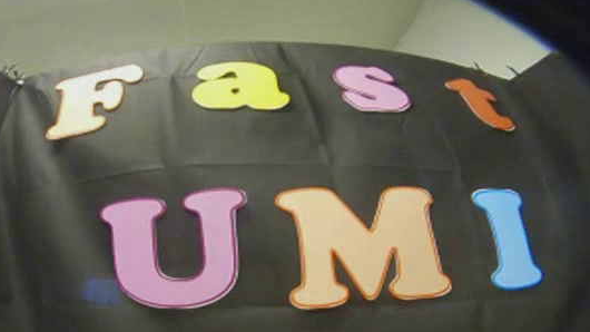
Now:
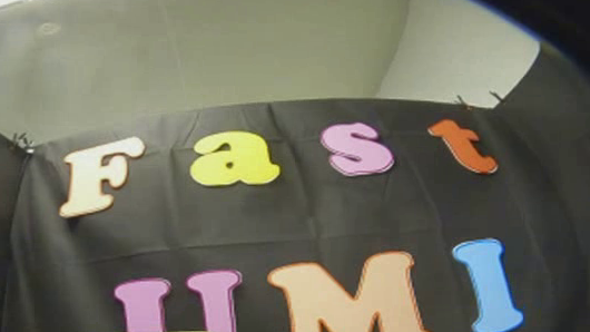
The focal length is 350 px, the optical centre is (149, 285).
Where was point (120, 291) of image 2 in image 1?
[108, 212]
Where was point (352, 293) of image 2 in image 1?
[367, 224]
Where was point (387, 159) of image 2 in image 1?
[404, 101]
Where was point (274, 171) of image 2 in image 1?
[283, 98]
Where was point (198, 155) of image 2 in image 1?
[201, 81]
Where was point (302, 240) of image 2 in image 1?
[313, 165]
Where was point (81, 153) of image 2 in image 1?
[74, 80]
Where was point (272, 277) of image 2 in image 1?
[280, 200]
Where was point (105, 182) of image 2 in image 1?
[98, 105]
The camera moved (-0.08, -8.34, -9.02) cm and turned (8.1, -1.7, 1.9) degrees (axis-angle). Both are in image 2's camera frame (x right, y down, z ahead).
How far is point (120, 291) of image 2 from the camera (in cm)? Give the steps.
Same point in image 1: (108, 212)
Lens distortion: too large to triangulate
Depth by eye ≈ 87.4 cm
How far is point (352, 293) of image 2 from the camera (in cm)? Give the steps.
Same point in image 1: (367, 224)
Lens distortion: too large to triangulate
Depth by eye ≈ 67.5 cm
